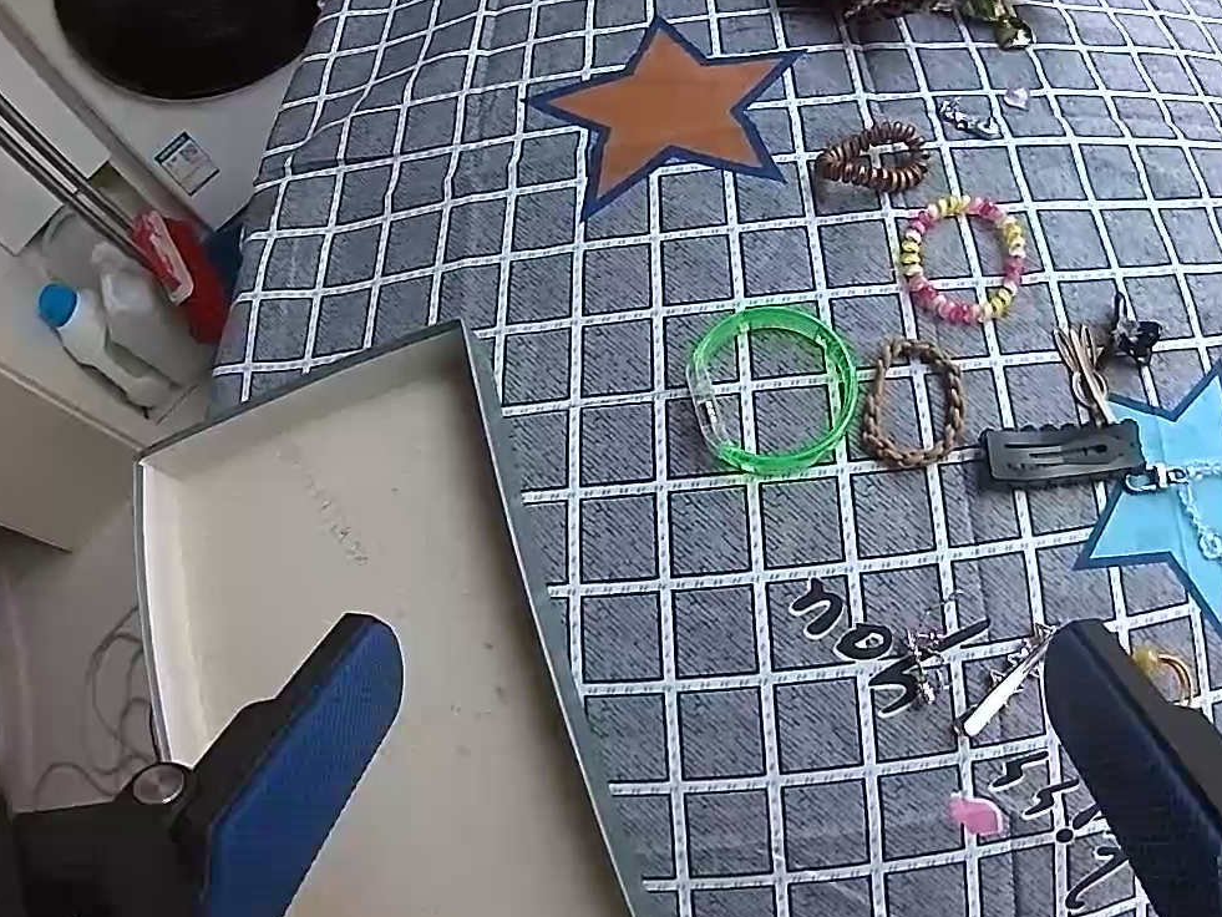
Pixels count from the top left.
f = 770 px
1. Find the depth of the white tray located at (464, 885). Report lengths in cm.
27.0 cm
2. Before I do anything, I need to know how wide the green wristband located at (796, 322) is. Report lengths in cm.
7.5 cm
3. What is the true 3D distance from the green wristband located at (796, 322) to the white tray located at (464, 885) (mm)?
299 mm
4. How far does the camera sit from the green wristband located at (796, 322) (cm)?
36.0 cm
